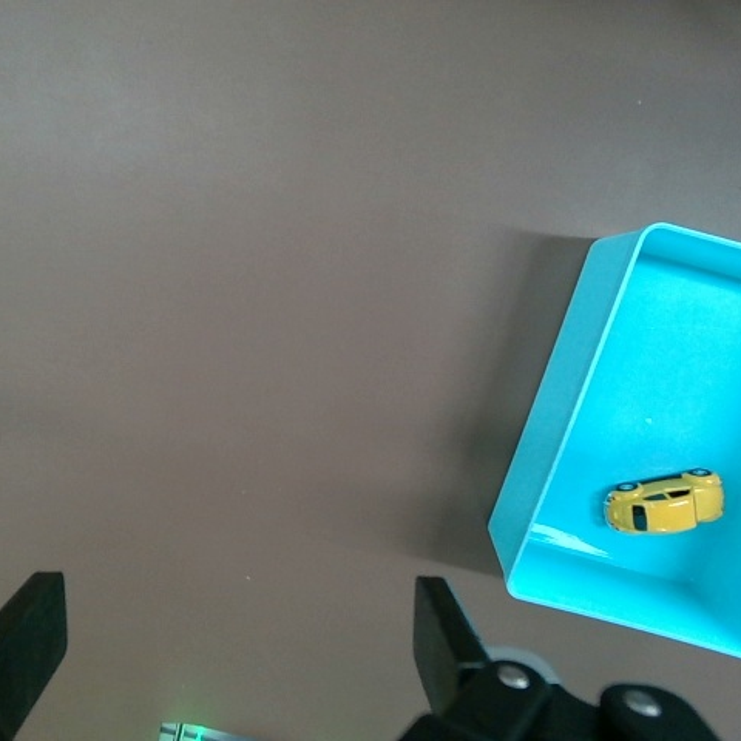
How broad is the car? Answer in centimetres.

5.0 cm

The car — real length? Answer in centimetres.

10.5 cm

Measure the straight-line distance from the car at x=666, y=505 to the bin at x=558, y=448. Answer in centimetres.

17.7 cm

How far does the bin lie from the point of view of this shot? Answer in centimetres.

46.2 cm

